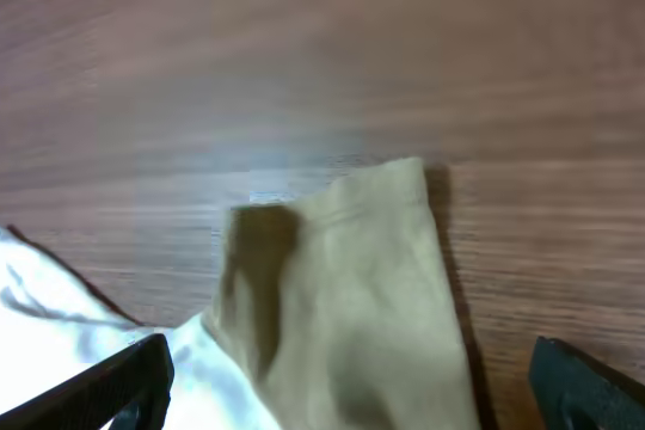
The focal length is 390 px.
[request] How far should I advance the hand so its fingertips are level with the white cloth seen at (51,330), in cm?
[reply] 6.1 cm.
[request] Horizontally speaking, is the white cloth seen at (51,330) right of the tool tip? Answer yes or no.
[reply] No.
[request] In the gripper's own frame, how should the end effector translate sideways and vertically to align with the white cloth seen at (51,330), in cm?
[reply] 13.8 cm left, then 4.7 cm down.
